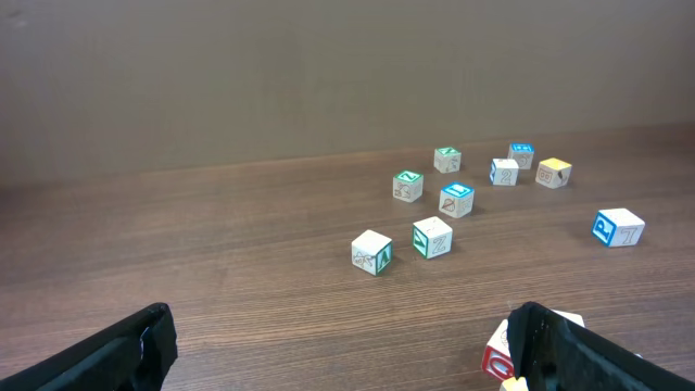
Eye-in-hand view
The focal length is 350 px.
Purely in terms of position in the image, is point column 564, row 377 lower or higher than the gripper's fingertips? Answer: Lower.
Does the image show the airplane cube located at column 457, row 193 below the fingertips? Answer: No.
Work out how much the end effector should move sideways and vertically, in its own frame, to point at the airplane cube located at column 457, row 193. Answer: Right by 131 mm / down by 113 mm.
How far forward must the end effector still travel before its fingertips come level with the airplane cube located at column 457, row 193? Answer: Roughly 313 mm.
